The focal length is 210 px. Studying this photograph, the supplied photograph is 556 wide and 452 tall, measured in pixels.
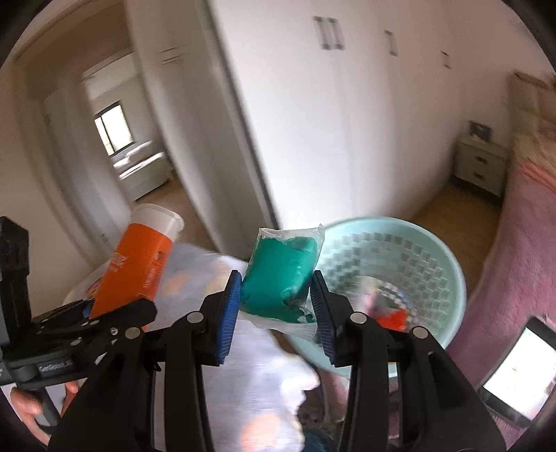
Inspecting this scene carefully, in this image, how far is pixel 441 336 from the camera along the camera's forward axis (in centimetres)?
16.5

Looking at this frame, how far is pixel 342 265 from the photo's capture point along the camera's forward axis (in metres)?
0.387

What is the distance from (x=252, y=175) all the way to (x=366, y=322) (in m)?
0.553

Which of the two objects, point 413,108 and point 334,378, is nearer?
point 334,378

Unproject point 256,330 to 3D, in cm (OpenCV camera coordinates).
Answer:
(-2.7, 13.5, 25.1)

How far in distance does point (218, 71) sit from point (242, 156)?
9.76 inches

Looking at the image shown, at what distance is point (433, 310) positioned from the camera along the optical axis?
24.0 centimetres

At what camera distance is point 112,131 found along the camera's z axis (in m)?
3.434

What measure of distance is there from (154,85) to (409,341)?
112.2cm

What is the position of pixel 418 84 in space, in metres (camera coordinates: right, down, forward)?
(0.734, -0.738, 0.746)

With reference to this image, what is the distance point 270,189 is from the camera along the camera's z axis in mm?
582

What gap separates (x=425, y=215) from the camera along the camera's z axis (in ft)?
4.050

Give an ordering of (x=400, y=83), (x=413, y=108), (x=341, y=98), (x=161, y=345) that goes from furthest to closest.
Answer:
(x=413, y=108), (x=400, y=83), (x=341, y=98), (x=161, y=345)

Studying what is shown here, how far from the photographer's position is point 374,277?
0.392 metres

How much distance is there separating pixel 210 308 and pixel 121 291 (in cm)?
8.9

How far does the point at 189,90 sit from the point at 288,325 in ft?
3.458

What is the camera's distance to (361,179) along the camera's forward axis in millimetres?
786

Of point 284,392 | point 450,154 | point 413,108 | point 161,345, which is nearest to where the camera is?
point 161,345

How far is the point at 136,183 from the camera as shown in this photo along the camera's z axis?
2.993 metres

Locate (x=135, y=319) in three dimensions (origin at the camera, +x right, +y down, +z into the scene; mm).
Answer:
(-98, 64, 112)

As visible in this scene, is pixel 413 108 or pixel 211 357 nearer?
pixel 211 357

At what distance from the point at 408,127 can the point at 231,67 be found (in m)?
0.875
